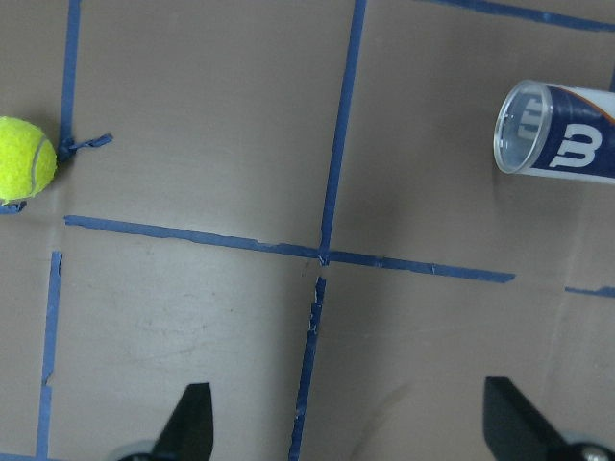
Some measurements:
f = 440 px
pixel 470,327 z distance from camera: 43.3cm
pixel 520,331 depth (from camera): 43.6cm
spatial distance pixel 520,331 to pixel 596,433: 14.3cm
